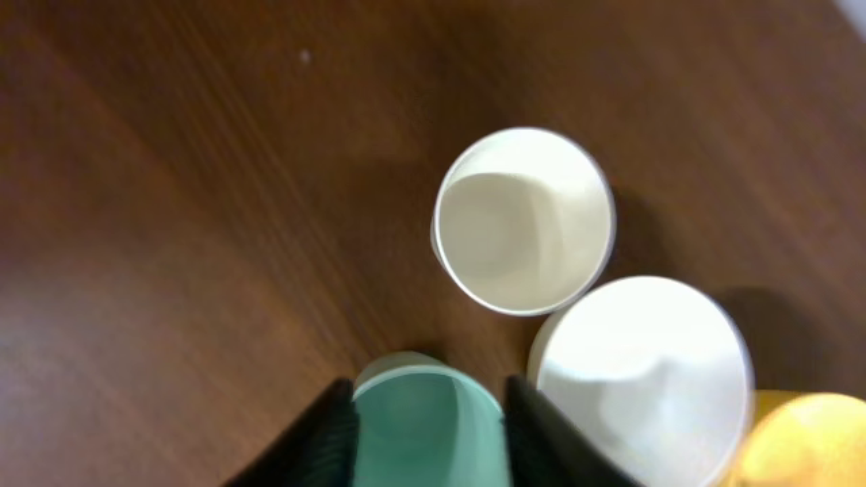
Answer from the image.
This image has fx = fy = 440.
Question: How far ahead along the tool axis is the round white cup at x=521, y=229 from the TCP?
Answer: 7 inches or so.

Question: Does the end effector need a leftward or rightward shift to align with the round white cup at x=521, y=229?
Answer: Right, as far as I can tell.

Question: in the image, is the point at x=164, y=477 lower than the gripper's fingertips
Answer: Yes.

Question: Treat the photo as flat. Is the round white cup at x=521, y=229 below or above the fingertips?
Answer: The round white cup at x=521, y=229 appears above the fingertips in the photo.

